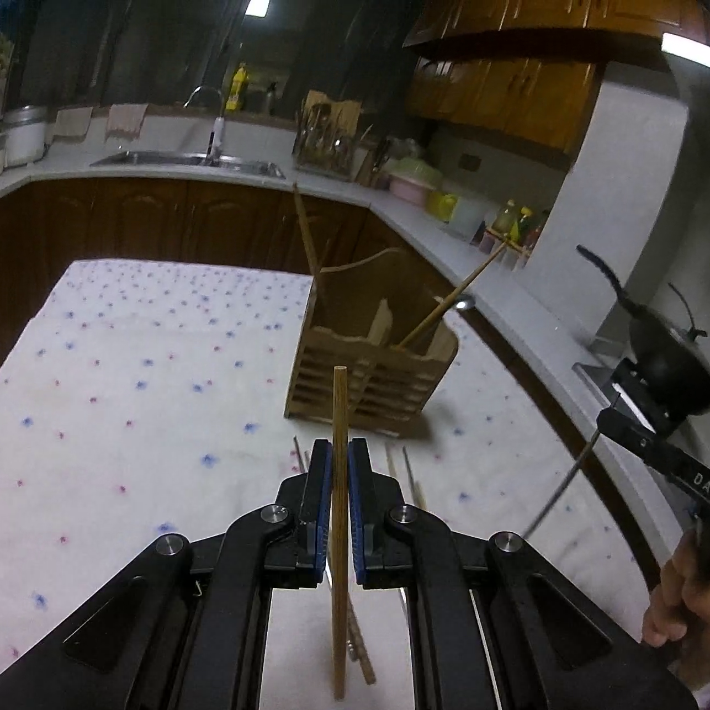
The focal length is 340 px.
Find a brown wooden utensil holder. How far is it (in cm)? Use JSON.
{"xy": [369, 305], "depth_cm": 34.4}
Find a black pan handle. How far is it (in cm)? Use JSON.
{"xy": [623, 295], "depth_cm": 51.6}
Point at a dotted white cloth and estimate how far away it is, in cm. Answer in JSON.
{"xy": [130, 419], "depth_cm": 28.9}
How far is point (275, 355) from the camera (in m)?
0.43
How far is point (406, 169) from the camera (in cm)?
154.2
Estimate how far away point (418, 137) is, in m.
1.69
